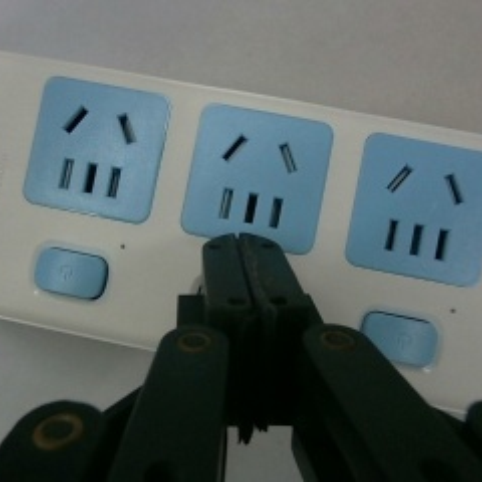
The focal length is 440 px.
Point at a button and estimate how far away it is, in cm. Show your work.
Position in the image: (71, 272)
Edge pixels: (37, 266), (104, 280)
Apparent size = √((104 - 37)² + (280 - 266)²) = 68 px
True size ≈ 1.8 cm
Depth = focal length · true size / apparent size = 440 · 1.8 / 68 = 11.6 cm
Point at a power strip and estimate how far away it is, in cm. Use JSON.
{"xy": [89, 165], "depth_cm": 11.6}
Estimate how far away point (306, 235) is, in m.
0.111
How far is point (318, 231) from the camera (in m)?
0.111
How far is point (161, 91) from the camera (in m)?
0.116
